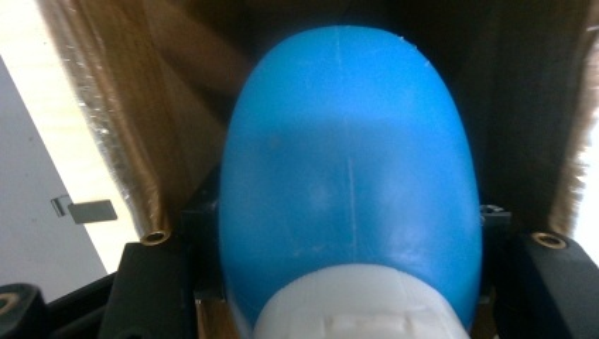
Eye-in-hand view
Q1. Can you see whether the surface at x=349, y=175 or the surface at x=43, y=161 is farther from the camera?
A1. surface at x=43, y=161

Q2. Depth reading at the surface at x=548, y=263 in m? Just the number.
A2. 0.063

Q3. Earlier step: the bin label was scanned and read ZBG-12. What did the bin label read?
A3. ZBG-12

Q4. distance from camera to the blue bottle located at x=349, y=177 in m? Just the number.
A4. 0.062

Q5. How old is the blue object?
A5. The photo can't show how old it is.

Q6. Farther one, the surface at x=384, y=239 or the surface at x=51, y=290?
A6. surface at x=51, y=290

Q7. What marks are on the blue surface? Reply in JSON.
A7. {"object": "blue rounded object", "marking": "thin pale scratch-like lines"}

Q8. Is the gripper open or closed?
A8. Open, around the blue object

